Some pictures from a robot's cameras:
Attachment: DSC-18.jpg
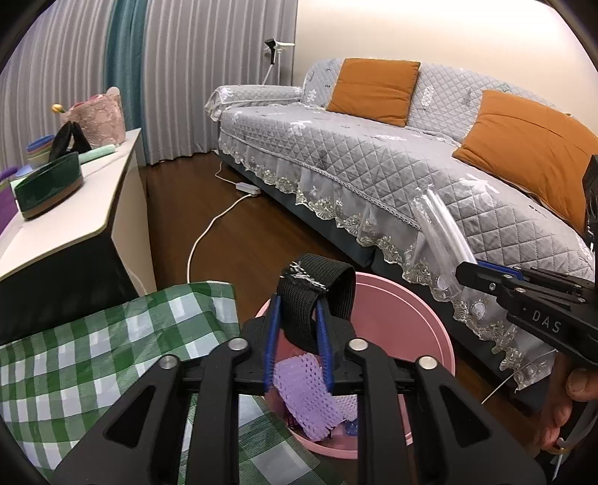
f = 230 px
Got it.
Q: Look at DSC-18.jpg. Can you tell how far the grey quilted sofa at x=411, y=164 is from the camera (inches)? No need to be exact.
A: It's about 17 inches away.
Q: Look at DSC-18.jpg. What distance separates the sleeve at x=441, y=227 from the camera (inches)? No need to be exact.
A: Depth: 6 inches.
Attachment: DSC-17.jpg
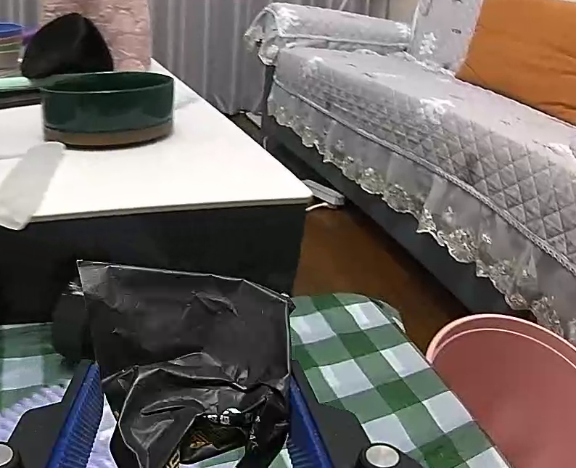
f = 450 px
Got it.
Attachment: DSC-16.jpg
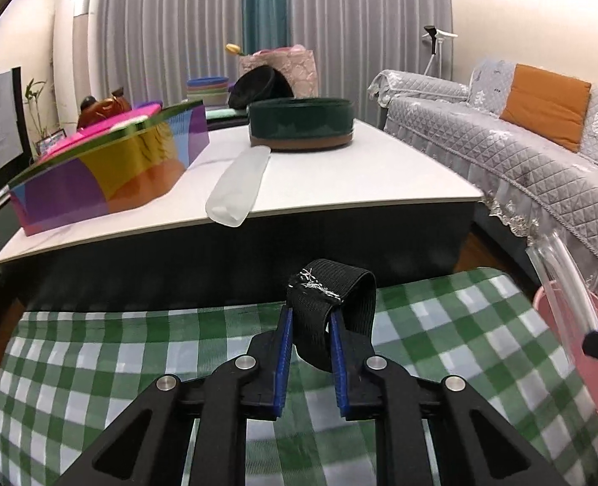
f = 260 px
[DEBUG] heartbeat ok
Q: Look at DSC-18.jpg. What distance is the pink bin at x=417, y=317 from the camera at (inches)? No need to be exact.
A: The pink bin at x=417, y=317 sits about 11 inches away.
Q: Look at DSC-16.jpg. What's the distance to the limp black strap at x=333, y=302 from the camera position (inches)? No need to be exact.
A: The camera is 4 inches from the limp black strap at x=333, y=302.
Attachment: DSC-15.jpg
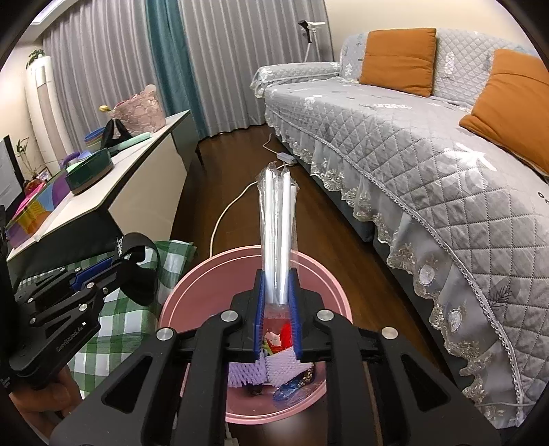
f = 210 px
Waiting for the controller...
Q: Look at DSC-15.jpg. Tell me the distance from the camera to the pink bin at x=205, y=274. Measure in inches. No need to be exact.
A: Its depth is about 12 inches.
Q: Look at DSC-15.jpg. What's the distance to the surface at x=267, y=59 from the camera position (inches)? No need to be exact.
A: Its depth is about 62 inches.
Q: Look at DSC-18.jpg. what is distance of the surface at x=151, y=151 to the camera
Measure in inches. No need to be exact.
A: About 61 inches from the camera.
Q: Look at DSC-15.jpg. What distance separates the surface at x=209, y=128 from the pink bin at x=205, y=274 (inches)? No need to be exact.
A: Around 78 inches.
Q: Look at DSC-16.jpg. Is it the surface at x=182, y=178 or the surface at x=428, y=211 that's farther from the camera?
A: The more distant is the surface at x=182, y=178.
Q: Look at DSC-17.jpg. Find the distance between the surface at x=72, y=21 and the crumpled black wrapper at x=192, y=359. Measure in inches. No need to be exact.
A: My estimate is 27 inches.
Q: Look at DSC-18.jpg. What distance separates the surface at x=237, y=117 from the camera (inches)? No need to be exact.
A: Somewhere near 42 inches.
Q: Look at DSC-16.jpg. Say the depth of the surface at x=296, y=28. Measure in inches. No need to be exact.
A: The surface at x=296, y=28 sits about 56 inches away.
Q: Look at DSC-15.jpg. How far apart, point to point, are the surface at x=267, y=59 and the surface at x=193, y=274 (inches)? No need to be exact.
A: Looks like 82 inches.
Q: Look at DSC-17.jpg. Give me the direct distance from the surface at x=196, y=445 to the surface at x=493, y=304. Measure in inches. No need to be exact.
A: Somewhere around 33 inches.
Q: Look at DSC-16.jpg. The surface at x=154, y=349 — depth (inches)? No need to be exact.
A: About 8 inches.
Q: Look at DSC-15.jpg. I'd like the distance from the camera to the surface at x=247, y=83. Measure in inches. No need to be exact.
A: Somewhere near 66 inches.
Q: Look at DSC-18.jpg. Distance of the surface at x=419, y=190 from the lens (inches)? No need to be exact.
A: Its depth is about 17 inches.
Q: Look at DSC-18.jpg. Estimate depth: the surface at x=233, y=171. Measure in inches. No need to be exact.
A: About 57 inches.
